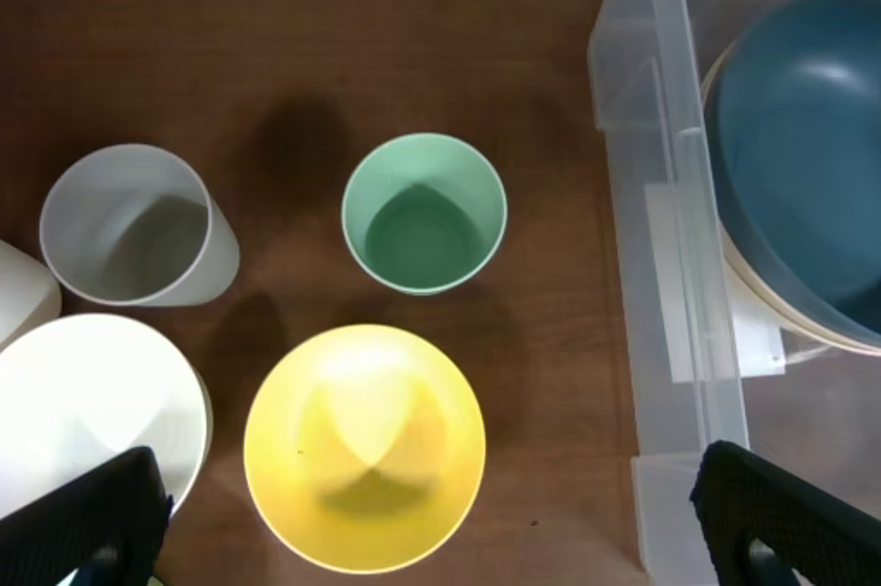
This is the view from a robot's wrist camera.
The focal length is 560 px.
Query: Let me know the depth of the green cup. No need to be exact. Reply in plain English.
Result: From the viewpoint of this photo, the green cup is 34 cm away.
